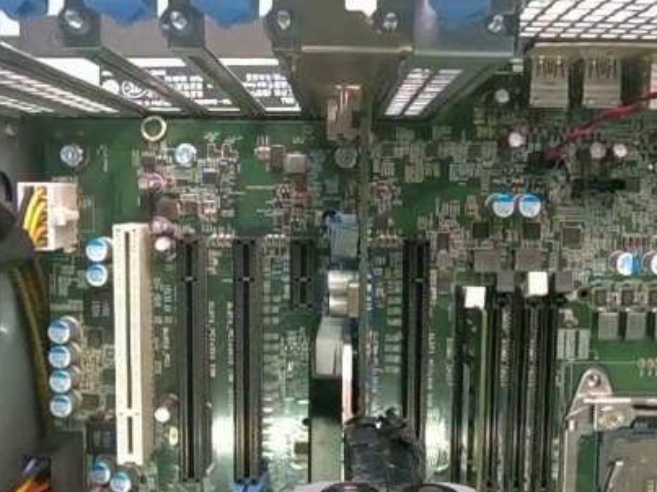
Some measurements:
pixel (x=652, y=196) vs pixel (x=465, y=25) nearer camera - pixel (x=465, y=25)
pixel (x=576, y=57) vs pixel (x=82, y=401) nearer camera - pixel (x=576, y=57)
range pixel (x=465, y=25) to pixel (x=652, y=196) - 14.5 cm
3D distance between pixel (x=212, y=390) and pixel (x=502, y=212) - 12.5 cm
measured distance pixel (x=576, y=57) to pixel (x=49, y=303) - 20.4 cm
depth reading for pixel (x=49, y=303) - 23.8 cm
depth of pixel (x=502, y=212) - 23.1 cm
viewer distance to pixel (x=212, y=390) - 24.0 cm
